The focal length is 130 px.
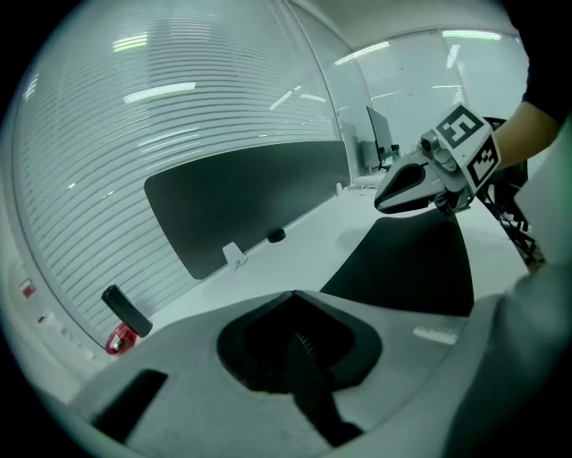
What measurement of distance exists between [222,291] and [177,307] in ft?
0.39

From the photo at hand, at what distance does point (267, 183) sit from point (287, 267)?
0.22 metres

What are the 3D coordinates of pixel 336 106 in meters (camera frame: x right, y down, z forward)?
(0.269, -0.691, 0.608)

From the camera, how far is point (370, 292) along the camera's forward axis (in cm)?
15.7

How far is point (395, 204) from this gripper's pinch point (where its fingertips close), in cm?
17.3

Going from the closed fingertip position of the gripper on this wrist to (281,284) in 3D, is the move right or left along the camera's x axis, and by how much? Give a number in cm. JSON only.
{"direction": "left", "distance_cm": 2.3}

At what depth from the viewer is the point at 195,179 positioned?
231 mm

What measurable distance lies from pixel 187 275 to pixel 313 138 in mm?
633

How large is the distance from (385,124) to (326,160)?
0.94 meters

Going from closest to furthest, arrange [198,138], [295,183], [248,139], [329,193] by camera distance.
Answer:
[198,138] < [248,139] < [295,183] < [329,193]

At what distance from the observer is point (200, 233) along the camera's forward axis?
0.828 ft

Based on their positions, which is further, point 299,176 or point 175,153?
point 299,176

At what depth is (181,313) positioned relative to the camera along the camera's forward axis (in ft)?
0.65

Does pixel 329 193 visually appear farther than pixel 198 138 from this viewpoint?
Yes

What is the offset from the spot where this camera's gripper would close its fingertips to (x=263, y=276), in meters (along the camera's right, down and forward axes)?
(-0.061, 0.049, 0.147)

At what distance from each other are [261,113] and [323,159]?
289 mm

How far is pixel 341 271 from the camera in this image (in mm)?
210

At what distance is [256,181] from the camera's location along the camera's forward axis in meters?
0.32

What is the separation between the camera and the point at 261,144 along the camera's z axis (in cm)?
35.4

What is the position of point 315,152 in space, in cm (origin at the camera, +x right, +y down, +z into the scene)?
(9.8, -27.3, 46.7)

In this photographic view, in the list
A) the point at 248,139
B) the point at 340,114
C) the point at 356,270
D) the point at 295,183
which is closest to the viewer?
the point at 356,270

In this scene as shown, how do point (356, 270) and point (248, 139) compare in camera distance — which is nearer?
point (356, 270)

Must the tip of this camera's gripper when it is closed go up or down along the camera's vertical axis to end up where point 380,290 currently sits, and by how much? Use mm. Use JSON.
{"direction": "down", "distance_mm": 36}

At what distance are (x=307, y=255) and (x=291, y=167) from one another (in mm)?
269

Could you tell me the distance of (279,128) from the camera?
38.7 cm

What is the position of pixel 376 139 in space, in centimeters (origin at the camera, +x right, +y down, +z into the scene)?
(54.1, -53.3, 67.5)

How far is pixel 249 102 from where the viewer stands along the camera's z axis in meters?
0.31
